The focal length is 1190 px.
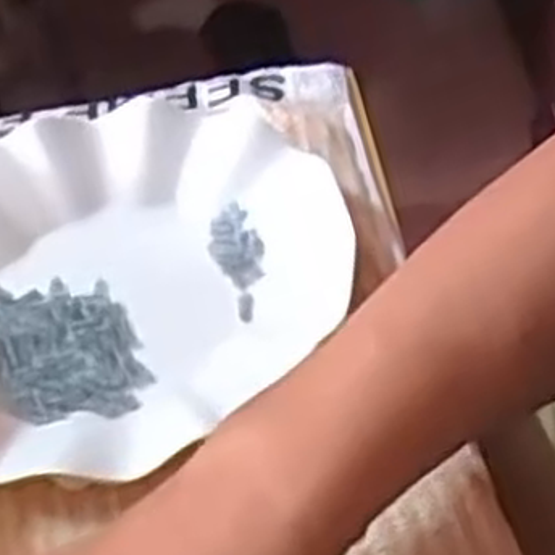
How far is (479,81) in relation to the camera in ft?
5.309

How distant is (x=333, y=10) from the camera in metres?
1.512

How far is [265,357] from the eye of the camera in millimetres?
437

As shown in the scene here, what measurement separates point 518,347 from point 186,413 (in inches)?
4.94

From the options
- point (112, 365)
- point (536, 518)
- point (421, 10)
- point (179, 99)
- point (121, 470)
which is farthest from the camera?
point (421, 10)

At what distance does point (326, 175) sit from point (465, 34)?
45.41 inches

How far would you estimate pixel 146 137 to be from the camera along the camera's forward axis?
522mm

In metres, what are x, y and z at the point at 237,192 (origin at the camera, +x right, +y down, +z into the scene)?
(-0.016, -0.035, 0.494)

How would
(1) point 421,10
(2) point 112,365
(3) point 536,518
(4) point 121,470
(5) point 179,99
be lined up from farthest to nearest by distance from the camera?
(1) point 421,10 → (5) point 179,99 → (3) point 536,518 → (2) point 112,365 → (4) point 121,470

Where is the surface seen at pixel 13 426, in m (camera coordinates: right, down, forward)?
(-0.089, 0.050, 0.420)

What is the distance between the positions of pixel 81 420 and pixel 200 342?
0.170ft

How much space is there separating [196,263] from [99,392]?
7.3 centimetres

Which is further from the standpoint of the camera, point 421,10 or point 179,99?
point 421,10

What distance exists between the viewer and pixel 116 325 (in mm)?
457

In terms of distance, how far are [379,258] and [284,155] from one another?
6.8cm

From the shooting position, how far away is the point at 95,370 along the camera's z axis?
44.0 cm

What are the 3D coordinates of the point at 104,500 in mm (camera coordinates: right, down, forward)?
(-58, 74, 413)

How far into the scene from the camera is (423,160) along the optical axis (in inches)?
64.52

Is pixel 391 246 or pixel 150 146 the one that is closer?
pixel 391 246

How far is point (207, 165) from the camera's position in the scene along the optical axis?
1.643ft

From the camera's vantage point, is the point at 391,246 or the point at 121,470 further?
the point at 391,246

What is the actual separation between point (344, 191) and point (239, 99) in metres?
0.084

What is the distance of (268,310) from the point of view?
455mm
